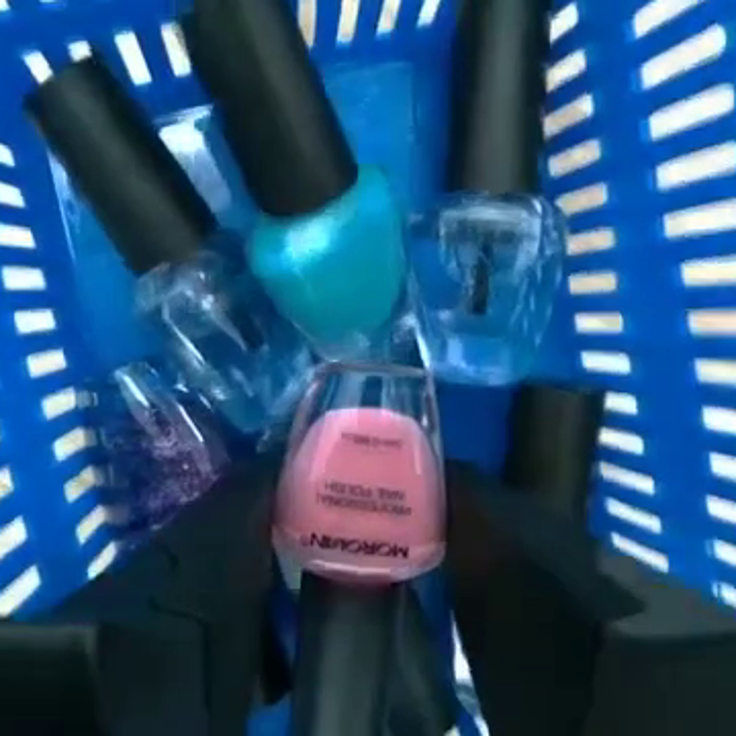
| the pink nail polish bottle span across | 0.022 metres |
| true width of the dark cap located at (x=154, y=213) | 0.014 metres |
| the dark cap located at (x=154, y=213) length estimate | 0.032 metres |
